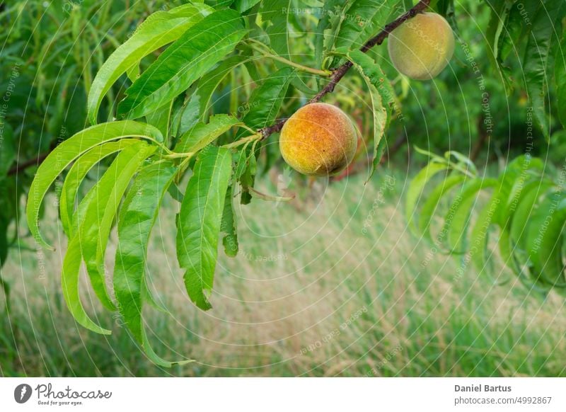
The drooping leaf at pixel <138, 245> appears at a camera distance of 29in.
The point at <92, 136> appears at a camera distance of 29in.
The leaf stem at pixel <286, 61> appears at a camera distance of 32in.
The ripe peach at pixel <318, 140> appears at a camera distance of 30in.
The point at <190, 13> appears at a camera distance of 31in.
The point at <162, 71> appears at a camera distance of 29in.
